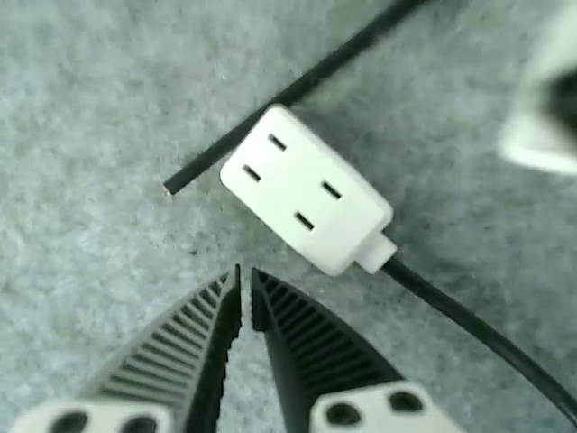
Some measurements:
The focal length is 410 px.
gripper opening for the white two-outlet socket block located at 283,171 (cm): 2.9
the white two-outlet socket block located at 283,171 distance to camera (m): 0.120
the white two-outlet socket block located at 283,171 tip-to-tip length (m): 0.056
